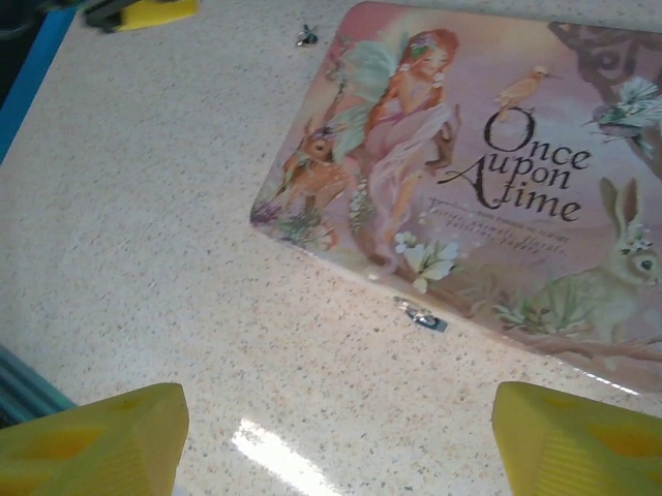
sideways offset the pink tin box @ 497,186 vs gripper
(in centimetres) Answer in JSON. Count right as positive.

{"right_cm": 9}

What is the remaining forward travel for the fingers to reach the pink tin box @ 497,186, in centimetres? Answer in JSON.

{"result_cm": 15}

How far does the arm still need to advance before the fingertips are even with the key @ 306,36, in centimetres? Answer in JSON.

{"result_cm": 39}

